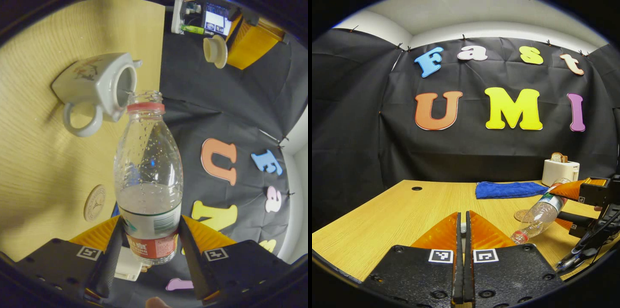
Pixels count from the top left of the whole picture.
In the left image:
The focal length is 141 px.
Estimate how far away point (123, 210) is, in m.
0.117
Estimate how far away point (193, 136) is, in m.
0.723
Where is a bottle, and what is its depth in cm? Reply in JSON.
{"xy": [149, 179], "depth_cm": 10.5}
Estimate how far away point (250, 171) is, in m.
0.690
